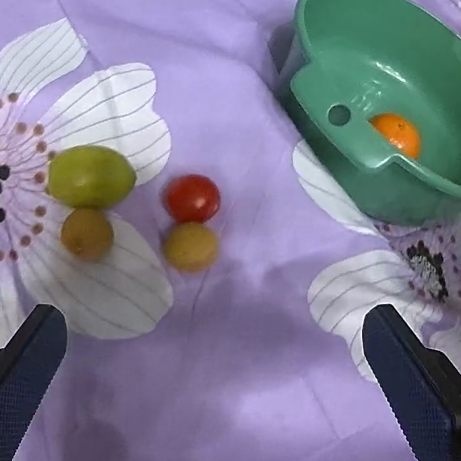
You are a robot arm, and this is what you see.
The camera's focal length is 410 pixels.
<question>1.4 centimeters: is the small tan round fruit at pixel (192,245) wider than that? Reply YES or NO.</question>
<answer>YES</answer>
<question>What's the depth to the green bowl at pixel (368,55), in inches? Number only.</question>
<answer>13.2</answer>
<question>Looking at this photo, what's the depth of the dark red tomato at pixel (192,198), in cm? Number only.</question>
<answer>21.3</answer>
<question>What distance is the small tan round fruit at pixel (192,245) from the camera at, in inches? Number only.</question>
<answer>7.9</answer>
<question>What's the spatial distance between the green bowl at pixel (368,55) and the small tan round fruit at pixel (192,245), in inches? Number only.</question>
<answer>9.9</answer>
